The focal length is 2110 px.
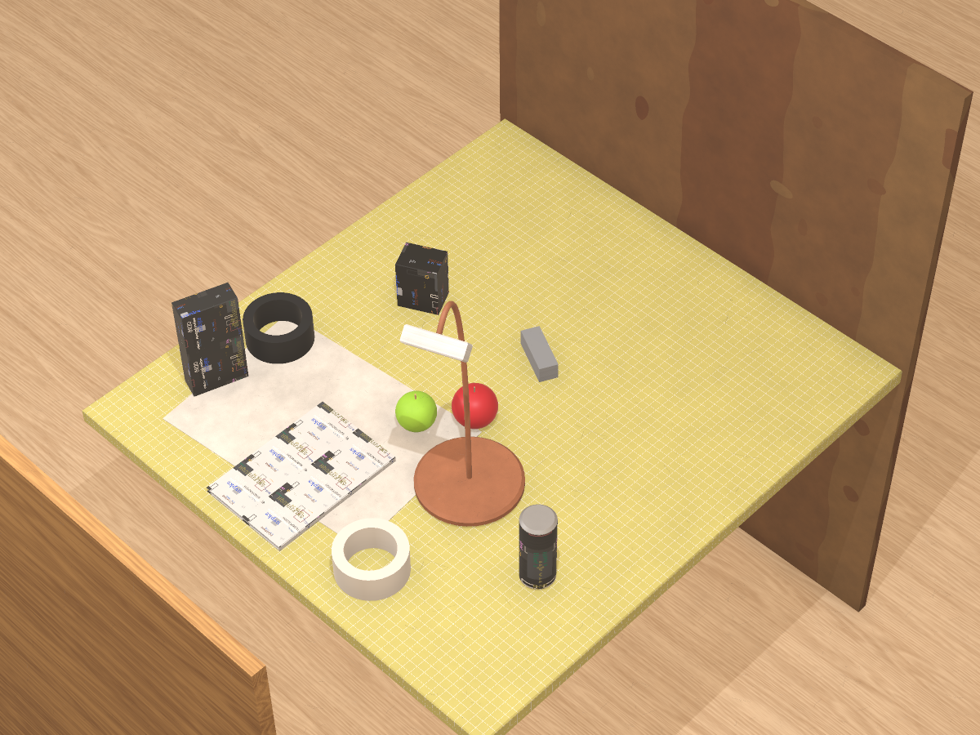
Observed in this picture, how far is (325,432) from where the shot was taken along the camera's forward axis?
3.162 m

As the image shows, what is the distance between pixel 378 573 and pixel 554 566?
24.7cm

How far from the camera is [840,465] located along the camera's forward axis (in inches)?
137.88

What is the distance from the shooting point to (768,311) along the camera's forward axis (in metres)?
3.336

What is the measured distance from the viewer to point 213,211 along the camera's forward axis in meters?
4.406

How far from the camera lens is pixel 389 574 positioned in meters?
2.935

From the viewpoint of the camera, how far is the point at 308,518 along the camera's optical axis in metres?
3.053

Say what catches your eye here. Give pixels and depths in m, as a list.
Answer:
- book (300, 475): 3.106 m
- can (537, 546): 2.898 m

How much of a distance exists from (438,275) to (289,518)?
477 mm

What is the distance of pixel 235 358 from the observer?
320.8 centimetres

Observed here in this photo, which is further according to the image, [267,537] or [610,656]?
[610,656]

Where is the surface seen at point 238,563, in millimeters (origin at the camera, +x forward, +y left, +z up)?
(3792, 453, -352)

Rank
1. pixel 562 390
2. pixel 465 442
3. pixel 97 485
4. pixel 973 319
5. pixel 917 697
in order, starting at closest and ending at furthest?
pixel 465 442 < pixel 562 390 < pixel 917 697 < pixel 97 485 < pixel 973 319

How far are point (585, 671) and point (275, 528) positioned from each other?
811 mm

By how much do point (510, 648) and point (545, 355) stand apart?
1.718 ft

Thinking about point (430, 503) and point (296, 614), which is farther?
point (296, 614)

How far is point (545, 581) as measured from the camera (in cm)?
296.1

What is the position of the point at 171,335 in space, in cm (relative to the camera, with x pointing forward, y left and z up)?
(417.0, 63.1, 6.4)
